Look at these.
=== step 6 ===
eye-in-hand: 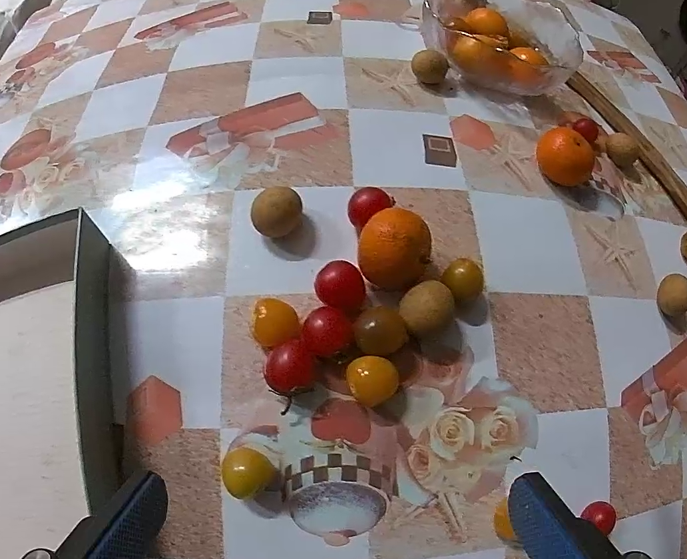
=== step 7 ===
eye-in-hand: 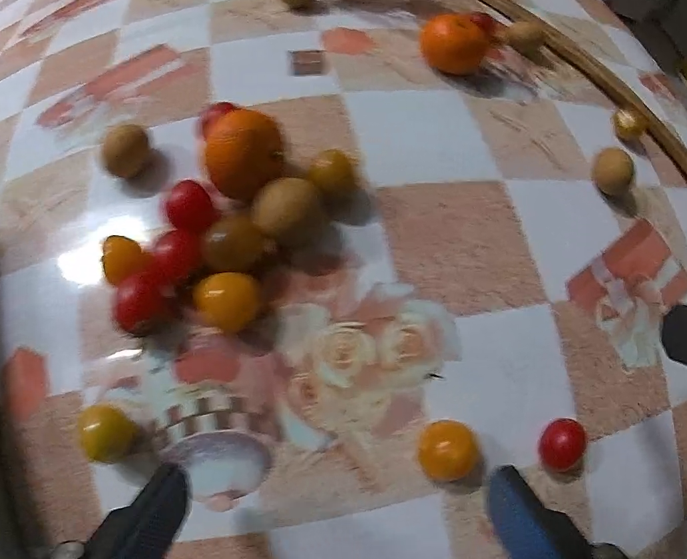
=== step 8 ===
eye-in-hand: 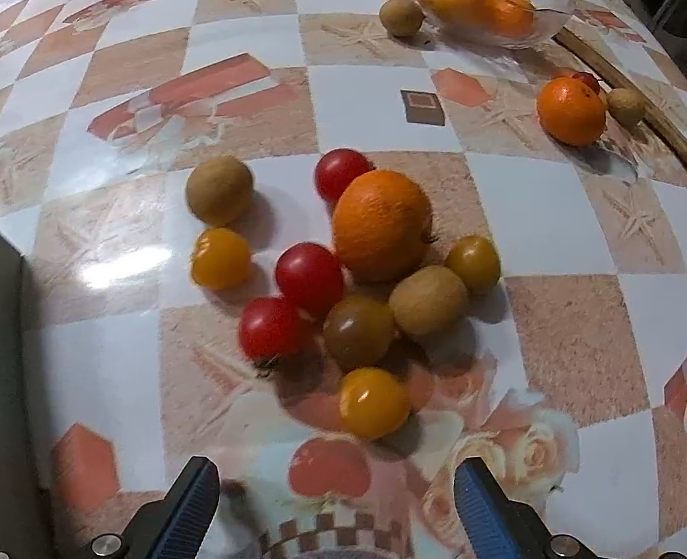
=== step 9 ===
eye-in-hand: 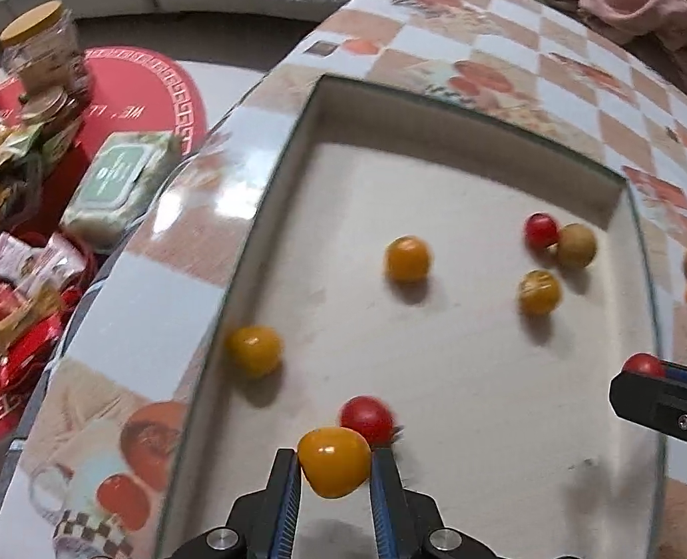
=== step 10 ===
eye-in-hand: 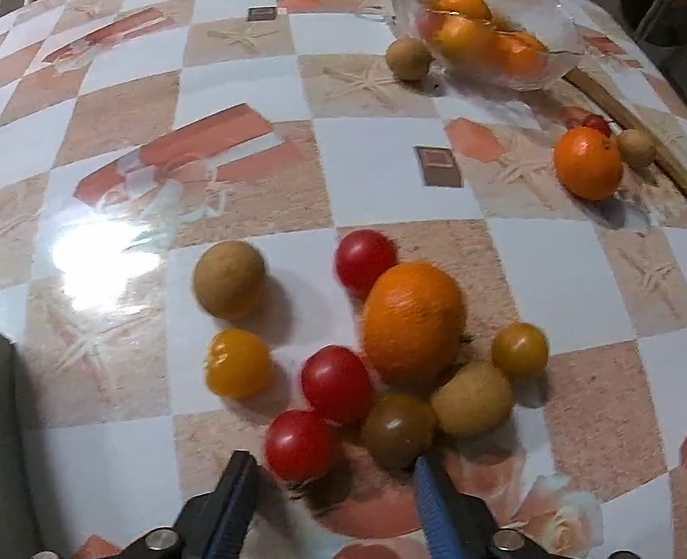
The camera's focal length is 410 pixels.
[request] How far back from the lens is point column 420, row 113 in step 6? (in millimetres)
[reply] Approximately 254 millimetres.
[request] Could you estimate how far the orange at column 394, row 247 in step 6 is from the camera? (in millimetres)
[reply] Approximately 175 millimetres.
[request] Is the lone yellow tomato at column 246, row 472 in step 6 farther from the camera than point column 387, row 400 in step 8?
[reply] Yep.
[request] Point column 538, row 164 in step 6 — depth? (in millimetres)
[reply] Approximately 244 millimetres.
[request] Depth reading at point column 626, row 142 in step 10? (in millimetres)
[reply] Approximately 204 millimetres.
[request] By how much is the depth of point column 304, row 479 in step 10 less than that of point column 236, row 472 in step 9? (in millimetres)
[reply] 42 millimetres.
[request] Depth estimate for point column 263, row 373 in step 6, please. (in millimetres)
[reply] Approximately 169 millimetres.
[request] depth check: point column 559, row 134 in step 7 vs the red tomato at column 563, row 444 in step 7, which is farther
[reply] Point column 559, row 134 in step 7.
